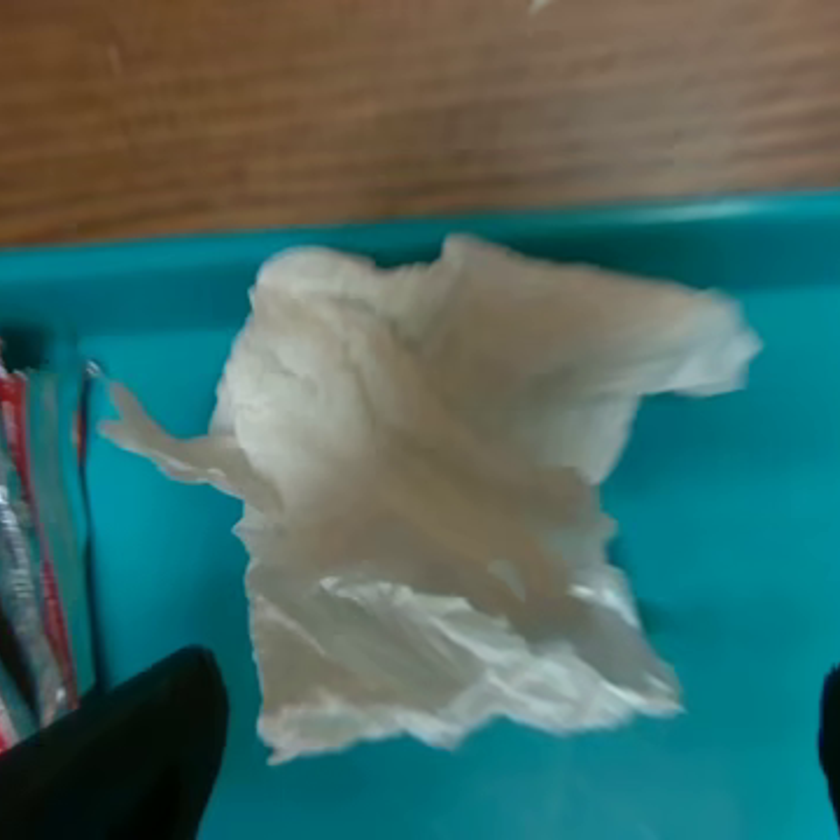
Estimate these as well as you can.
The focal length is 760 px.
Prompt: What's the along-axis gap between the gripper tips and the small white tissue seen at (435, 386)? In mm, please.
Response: About 20 millimetres.

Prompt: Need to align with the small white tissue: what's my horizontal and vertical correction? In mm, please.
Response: 11 millimetres left and 33 millimetres up, roughly.

